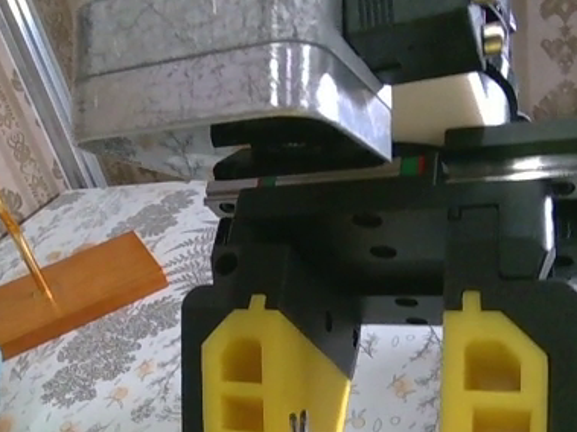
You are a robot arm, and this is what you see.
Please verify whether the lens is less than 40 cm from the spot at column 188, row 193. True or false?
False.
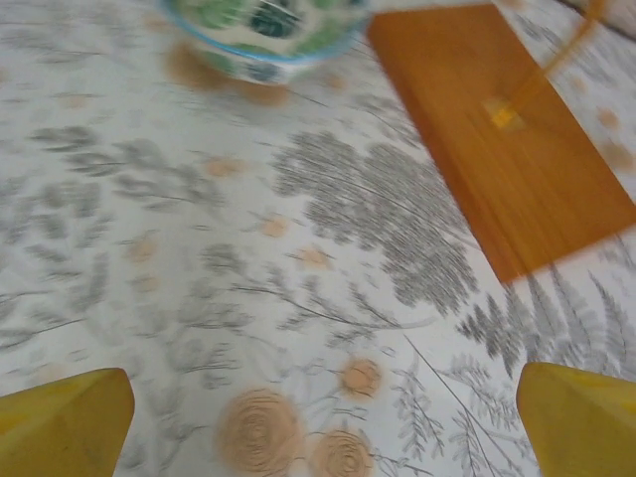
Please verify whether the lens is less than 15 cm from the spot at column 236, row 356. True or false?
False.
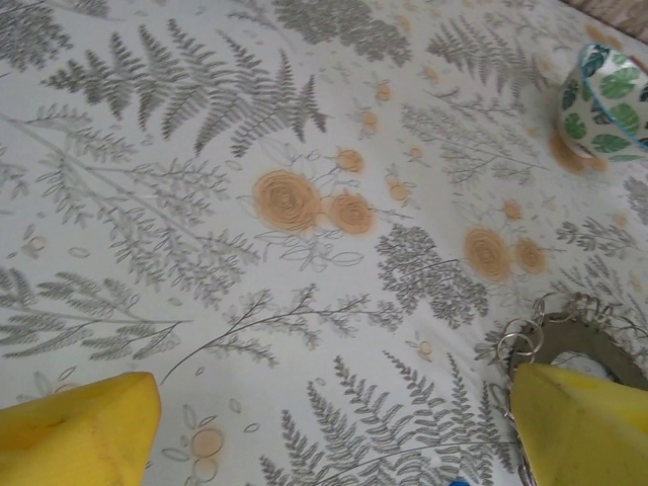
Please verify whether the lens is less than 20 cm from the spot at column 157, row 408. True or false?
True.
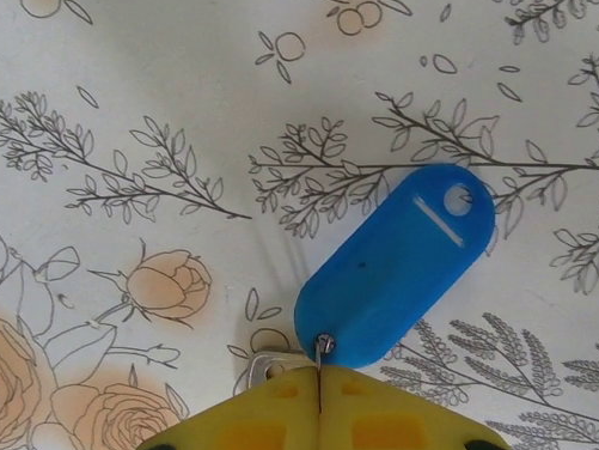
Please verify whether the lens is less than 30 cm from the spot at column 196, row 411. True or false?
True.
